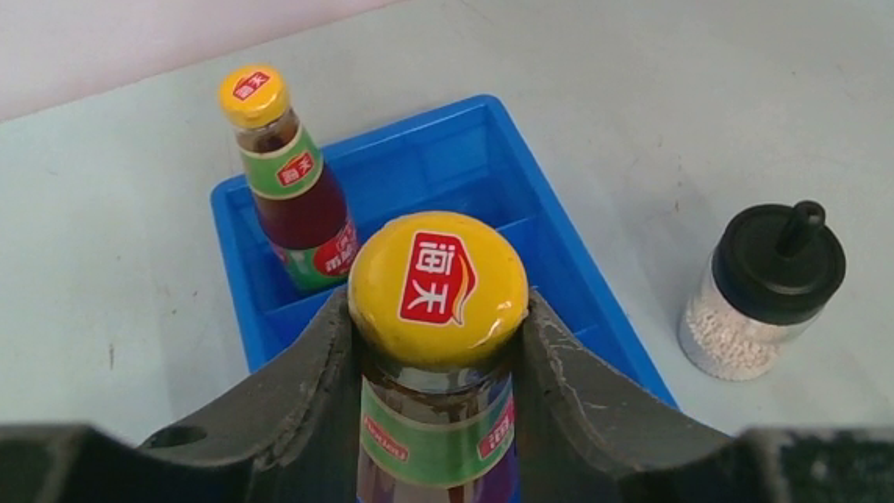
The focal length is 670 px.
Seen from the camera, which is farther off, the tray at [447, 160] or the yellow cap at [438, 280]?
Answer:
tray
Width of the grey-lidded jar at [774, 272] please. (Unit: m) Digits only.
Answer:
0.060
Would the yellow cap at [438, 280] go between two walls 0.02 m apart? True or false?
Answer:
false
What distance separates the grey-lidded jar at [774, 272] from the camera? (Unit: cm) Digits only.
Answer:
34.0
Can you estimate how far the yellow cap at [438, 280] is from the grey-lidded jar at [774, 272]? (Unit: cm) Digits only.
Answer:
27.7
